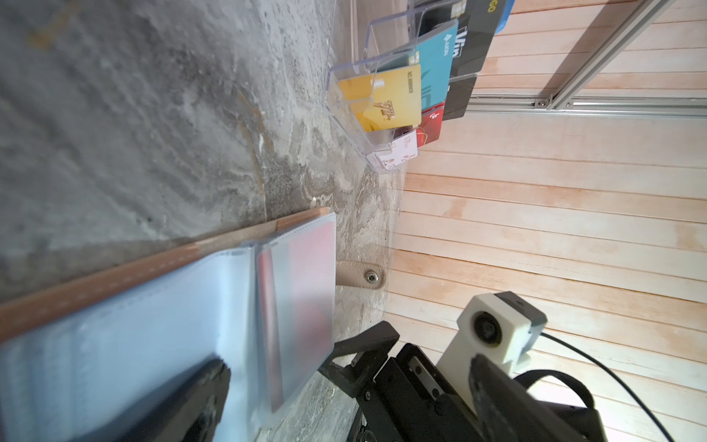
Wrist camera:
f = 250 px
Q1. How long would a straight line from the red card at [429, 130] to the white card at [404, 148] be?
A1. 0.034 m

